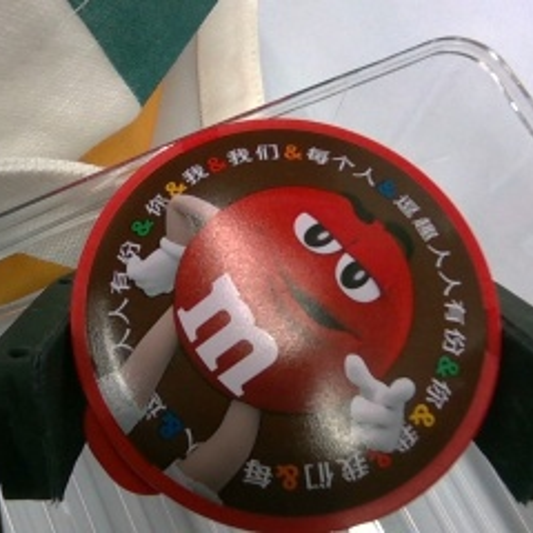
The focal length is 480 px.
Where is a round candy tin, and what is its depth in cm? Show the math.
Pixel: (280, 323)
Endpoints: (74, 325), (498, 325)
Size in the image = 498 - 74 = 424 px
Actual size ≈ 6.5 cm
Depth = focal length * actual size / size in the image = 480 * 6.5 / 424 = 7.4 cm
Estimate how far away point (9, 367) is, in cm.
6.4
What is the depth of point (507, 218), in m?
0.17
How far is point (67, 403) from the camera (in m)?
0.07
